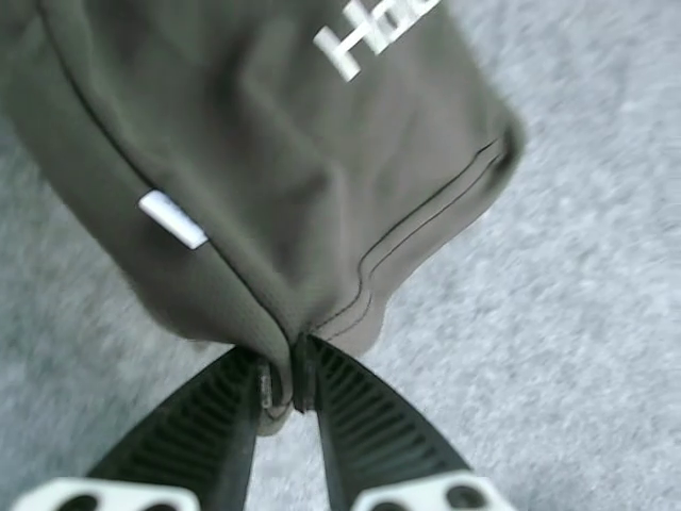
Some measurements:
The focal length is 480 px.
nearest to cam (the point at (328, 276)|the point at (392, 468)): the point at (392, 468)
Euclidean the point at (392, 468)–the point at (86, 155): 0.121 meters
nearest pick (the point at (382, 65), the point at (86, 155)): the point at (86, 155)
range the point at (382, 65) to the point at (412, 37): 0.016 meters
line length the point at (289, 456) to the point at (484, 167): 0.135 meters
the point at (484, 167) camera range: 0.184 meters
